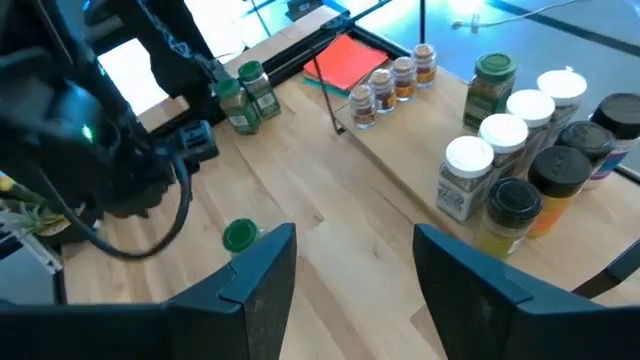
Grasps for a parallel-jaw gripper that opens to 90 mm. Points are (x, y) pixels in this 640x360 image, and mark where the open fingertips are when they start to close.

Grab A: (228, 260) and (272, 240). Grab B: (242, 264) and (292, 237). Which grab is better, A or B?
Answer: A

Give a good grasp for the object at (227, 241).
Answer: [[224, 256], [271, 229]]

